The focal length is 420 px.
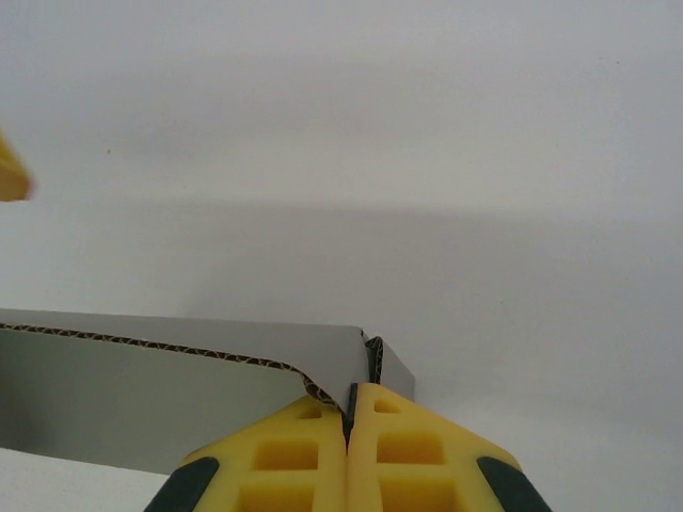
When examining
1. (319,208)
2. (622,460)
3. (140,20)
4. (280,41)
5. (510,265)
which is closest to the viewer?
(622,460)

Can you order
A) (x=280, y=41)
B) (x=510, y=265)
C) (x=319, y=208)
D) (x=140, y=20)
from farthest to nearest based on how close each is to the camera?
(x=140, y=20) > (x=280, y=41) > (x=319, y=208) > (x=510, y=265)

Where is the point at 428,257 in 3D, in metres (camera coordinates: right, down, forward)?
(0.046, 0.001, 0.225)

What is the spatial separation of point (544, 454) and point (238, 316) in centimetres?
16.8

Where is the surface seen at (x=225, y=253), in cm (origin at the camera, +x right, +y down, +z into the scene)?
(-7.3, -0.1, 25.7)

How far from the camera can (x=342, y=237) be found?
242mm

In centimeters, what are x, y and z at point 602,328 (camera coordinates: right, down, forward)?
(12.0, 3.4, 19.2)

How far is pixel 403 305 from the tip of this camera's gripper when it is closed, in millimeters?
129

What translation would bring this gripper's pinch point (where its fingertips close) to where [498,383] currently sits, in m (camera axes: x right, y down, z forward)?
(0.072, 0.024, 0.101)

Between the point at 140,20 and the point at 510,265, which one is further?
the point at 140,20

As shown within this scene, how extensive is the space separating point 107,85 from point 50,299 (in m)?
0.19

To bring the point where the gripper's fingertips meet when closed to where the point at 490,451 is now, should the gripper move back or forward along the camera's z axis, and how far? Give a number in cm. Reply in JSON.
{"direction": "back", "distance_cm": 2.8}

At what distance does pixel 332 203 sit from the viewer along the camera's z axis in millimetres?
252

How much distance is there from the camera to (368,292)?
226mm

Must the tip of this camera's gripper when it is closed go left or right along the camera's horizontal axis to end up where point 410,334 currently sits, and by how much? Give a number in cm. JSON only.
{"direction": "right", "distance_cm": 3.3}

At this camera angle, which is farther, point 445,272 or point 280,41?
point 280,41

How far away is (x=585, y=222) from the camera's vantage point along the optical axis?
0.21 m

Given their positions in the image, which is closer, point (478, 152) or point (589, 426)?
point (589, 426)

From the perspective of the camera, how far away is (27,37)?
407 mm

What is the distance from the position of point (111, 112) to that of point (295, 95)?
0.523 ft

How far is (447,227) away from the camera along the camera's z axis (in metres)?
0.23

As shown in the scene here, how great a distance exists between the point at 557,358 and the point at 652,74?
0.17 meters

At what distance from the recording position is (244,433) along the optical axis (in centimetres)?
7.2

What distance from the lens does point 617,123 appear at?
228 mm

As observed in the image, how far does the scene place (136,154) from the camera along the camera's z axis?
309 millimetres

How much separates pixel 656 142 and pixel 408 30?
171 mm

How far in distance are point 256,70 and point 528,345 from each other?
10.37 inches
